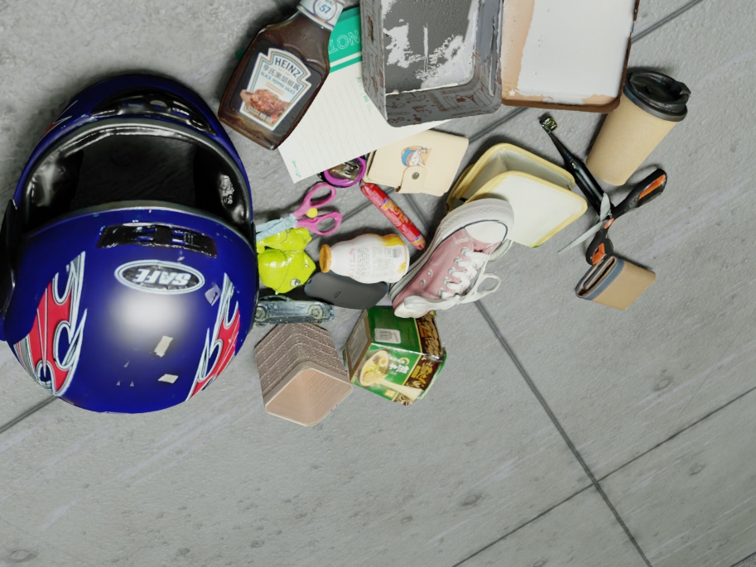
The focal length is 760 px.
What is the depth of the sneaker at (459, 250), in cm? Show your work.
Opposite edges: (502, 199), (416, 317)
Real size across the line of sight ~ 18.8 cm
Size in the image = sqrt((502 - 416)**2 + (317 - 199)**2) = 146 px
Depth = focal length * real size / size in the image = 760 * 18.8 / 146 = 97.9 cm
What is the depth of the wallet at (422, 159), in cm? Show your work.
Opposite edges: (367, 160), (462, 160)
Real size across the line of sight ~ 11.4 cm
Size in the image = 462 - 367 = 95 px
Depth = focal length * real size / size in the image = 760 * 11.4 / 95 = 91.2 cm
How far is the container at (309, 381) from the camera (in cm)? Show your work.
Opposite edges: (303, 323), (303, 426)
Real size across the line of sight ~ 13.7 cm
Size in the image = 426 - 323 = 103 px
Depth = focal length * real size / size in the image = 760 * 13.7 / 103 = 101.1 cm
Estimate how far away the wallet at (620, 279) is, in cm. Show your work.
Opposite edges: (575, 291), (655, 274)
Real size across the line of sight ~ 13.1 cm
Size in the image = sqrt((655 - 575)**2 + (291 - 274)**2) = 82 px
Depth = focal length * real size / size in the image = 760 * 13.1 / 82 = 121.4 cm
